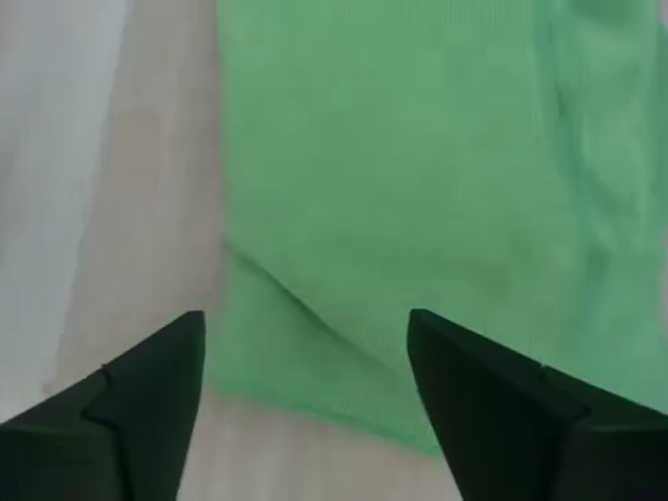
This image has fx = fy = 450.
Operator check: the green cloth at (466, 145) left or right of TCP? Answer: My answer: right.
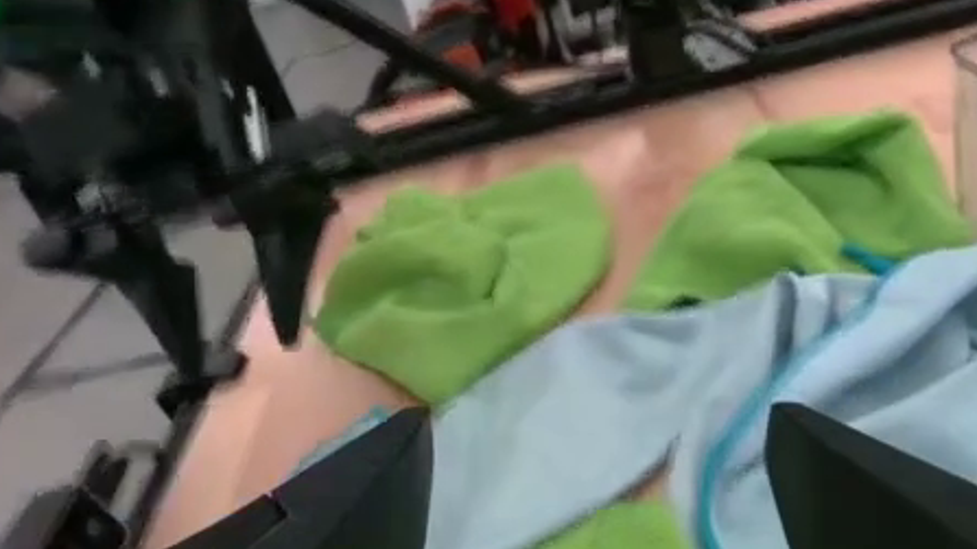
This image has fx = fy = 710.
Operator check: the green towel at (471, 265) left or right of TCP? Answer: My answer: left.
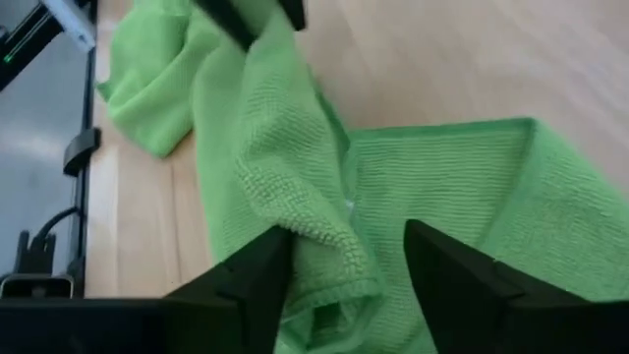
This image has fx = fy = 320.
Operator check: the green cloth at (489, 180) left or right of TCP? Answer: My answer: right.
